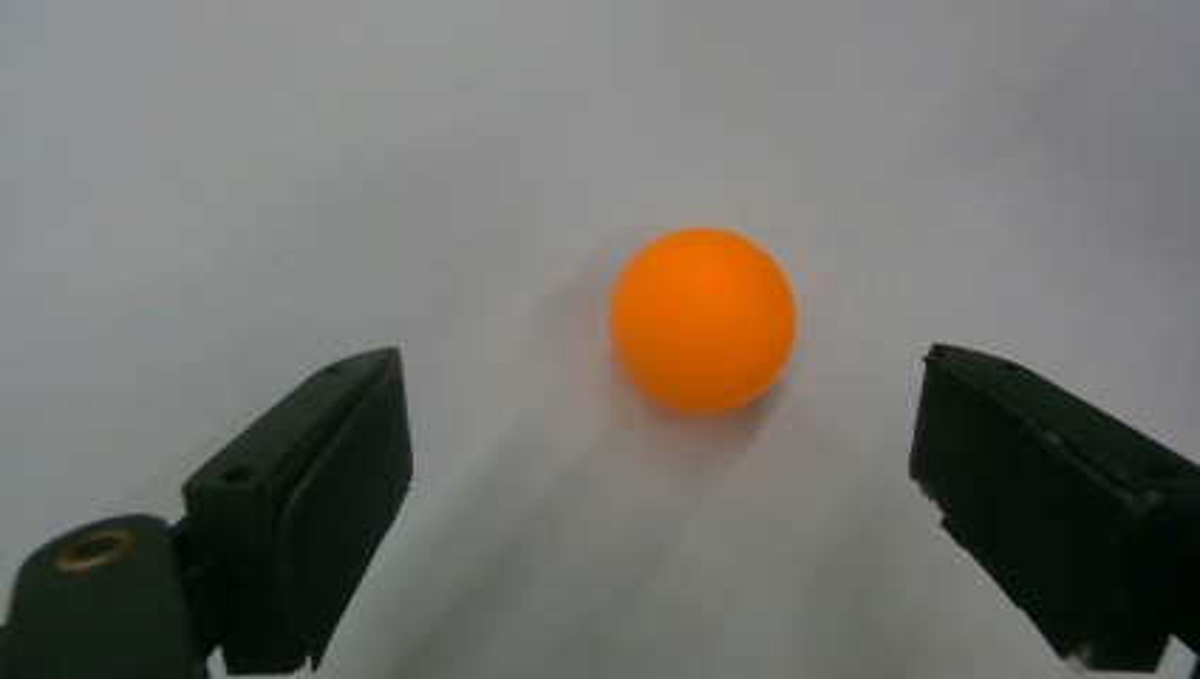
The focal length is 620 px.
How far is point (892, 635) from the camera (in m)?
0.127
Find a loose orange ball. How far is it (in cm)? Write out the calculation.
Pixel: (700, 321)
Endpoints: (609, 321), (796, 321)
Apparent size = 796 - 609 = 187 px
True size ≈ 3.8 cm
Depth = focal length * true size / apparent size = 620 * 3.8 / 187 = 12.6 cm
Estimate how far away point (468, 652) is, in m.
0.116
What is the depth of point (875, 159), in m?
0.198
